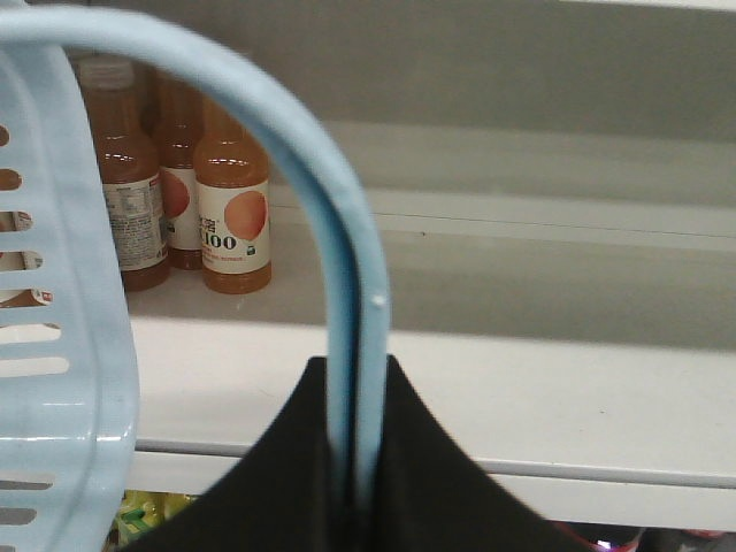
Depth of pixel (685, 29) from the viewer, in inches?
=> 21.5 inches
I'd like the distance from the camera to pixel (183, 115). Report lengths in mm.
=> 477 millimetres
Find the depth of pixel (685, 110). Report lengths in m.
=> 0.592 metres
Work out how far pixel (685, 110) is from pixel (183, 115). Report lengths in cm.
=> 49.8 centimetres
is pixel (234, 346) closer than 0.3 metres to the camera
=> Nope
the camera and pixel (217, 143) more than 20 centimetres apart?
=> Yep
